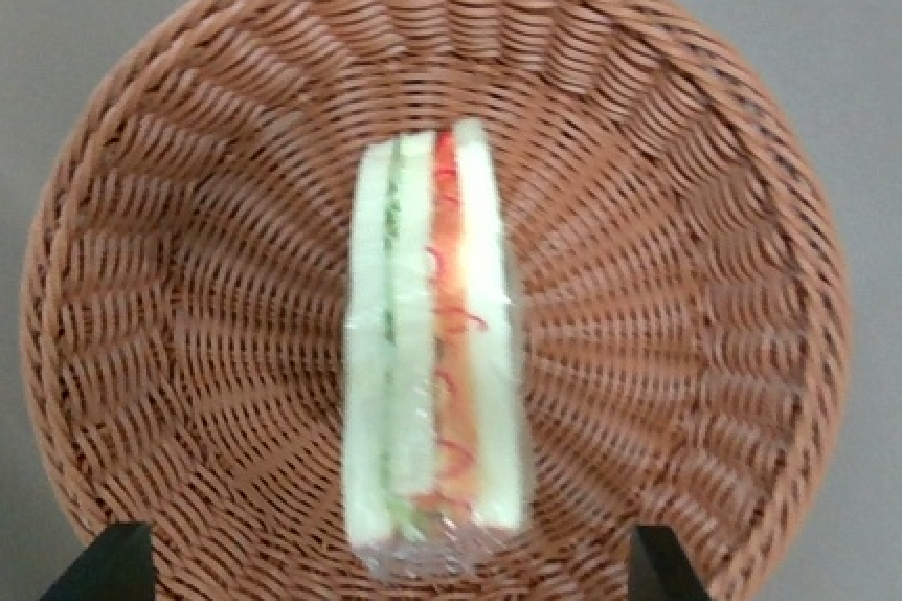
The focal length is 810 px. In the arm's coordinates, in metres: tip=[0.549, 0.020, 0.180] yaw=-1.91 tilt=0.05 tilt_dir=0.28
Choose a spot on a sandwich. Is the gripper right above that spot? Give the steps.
Sandwich: at (436, 340)
Going straight down, the gripper lands at: (418, 444)
Gap right in the picture ≈ 0.004 m
Gap up in the picture ≈ 0.024 m
Picture right, in the arm's axes = (cos(yaw), sin(yaw)) = (cos(-1.91), sin(-1.91)) = (-0.333, -0.943)
Picture up, in the arm's axes = (-sin(yaw), cos(yaw)) = (0.943, -0.333)
Move = gap right · picture right + gap up · picture up = 0.004 · (-0.333, -0.943) + 0.024 · (0.943, -0.333) = (0.021, -0.012) m
Goal = tip + move = (0.549, 0.020) + (0.021, -0.012) = (0.570, 0.008) m
Length of the move = √(0.021² + (-0.012)²) = 0.024 m
Lined up (within 0.02 m)? 0.024 ≥ 0.02, so no
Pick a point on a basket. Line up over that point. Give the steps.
Basket: at (204, 308)
Going straight down, the gripper lands at: (418, 444)
Gap right in the picture ≈ -0.094 m
Gap up in the picture ≈ 0.020 m
Picture right, in the arm's axes = (cos(yaw), sin(yaw)) = (cos(-1.91), sin(-1.91)) = (-0.333, -0.943)
Picture up, in the arm's axes = (-sin(yaw), cos(yaw)) = (0.943, -0.333)
Move = gap right · picture right + gap up · picture up = -0.094 · (-0.333, -0.943) + 0.020 · (0.943, -0.333) = (0.050, 0.082) m
Goal = tip + move = (0.549, 0.020) + (0.050, 0.082) = (0.599, 0.102) m
Length of the move = √(0.050² + 0.082²) = 0.096 m
Already lined up (within 0.02 m)? 0.096 ≥ 0.02, so no
